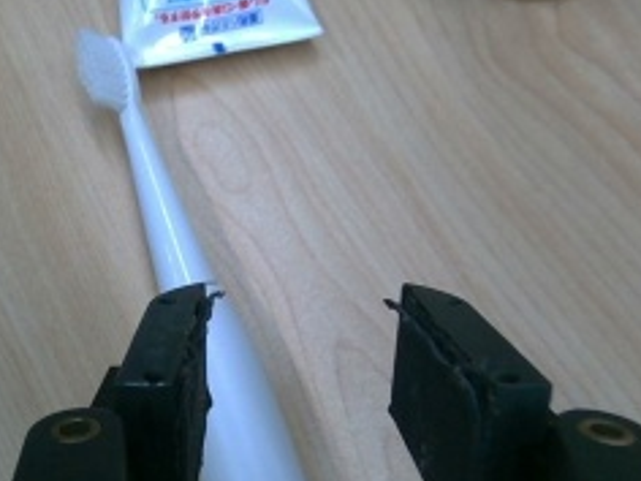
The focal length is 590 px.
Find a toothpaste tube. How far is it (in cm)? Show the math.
Position in the image: (199, 12)
Opposite edges: (123, 17), (313, 17)
Size in pixels = 313 − 123 = 190 px
True size ≈ 5.8 cm
Depth = focal length × true size / size in pixels = 590 × 5.8 / 190 = 18.0 cm
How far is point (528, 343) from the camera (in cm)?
17.0
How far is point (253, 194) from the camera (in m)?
0.177
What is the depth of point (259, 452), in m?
0.151
